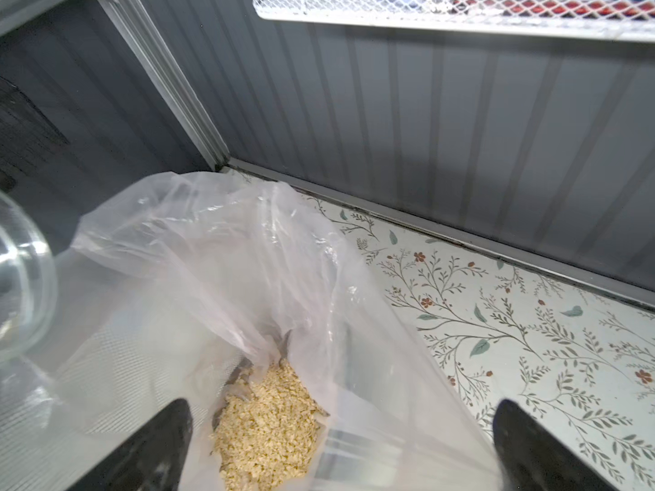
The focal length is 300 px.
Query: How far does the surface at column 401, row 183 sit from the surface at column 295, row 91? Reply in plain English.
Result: That's roughly 21.9 centimetres.
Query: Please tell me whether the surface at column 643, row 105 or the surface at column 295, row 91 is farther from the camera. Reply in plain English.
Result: The surface at column 295, row 91 is farther.
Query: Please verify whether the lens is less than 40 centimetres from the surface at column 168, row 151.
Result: no
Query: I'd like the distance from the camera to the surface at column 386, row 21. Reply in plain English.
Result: It's about 20.0 centimetres away.
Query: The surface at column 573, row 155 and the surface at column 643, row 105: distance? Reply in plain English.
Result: They're about 7.0 centimetres apart.
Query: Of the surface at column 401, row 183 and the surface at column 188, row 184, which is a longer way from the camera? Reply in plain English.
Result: The surface at column 401, row 183 is more distant.
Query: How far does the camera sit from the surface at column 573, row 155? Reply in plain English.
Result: 31.8 centimetres from the camera.
